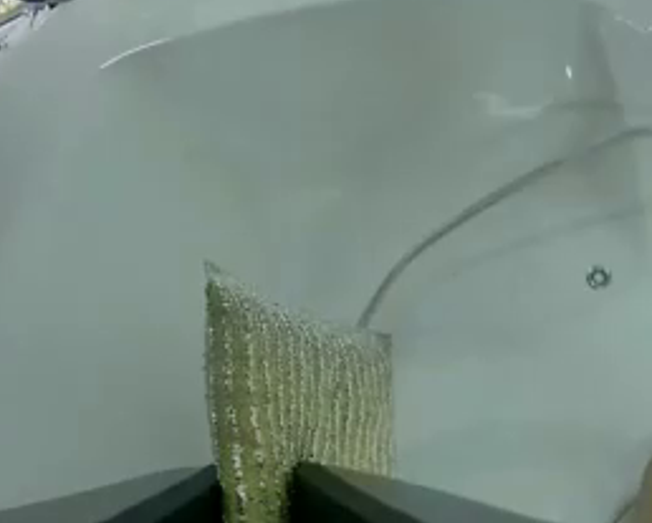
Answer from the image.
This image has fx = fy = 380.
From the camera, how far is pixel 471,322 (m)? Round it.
0.21 m

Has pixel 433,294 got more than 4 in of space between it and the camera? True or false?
True

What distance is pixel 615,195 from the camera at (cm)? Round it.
23 cm

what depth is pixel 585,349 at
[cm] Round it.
19 cm

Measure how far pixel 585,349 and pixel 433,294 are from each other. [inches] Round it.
4 in

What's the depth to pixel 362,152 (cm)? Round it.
24 cm

